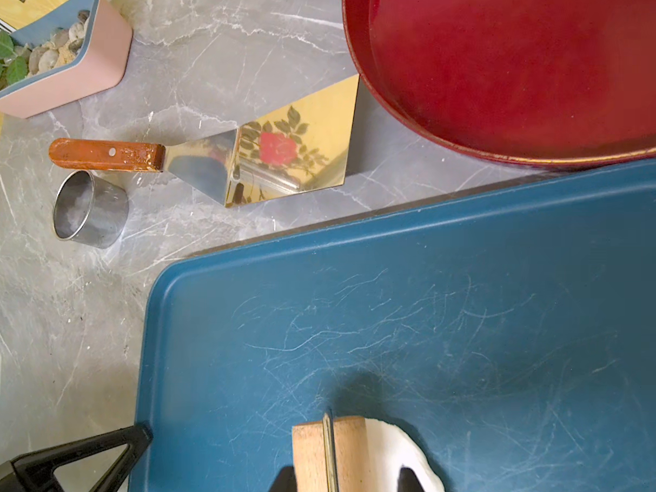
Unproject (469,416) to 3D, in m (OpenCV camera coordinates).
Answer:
(0.074, 0.083, 0.181)

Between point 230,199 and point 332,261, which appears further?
point 230,199

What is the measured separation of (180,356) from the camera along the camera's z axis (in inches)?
11.47

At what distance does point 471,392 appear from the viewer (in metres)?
0.18

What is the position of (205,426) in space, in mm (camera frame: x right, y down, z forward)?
(-89, 124, 261)

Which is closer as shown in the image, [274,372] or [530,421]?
[530,421]

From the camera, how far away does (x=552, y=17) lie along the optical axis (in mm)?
218

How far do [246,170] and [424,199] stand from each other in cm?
15.3

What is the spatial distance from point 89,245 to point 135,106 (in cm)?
15.3

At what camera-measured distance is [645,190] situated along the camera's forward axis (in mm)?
174

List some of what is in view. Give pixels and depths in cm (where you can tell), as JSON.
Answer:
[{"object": "scraper", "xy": [237, 163], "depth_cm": 31.7}, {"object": "planter box", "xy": [80, 60], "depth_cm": 42.6}, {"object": "steel ring cup", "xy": [88, 211]}, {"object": "red round tray", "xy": [597, 65], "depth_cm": 19.9}]

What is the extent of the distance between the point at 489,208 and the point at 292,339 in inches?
5.68

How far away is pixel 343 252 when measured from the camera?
0.24 metres

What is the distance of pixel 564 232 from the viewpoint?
0.18m

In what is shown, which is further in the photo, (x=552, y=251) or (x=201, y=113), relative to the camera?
(x=201, y=113)

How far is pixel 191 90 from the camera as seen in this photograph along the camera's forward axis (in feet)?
1.25

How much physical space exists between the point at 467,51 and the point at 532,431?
210 millimetres

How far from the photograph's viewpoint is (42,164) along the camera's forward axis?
1.653 ft
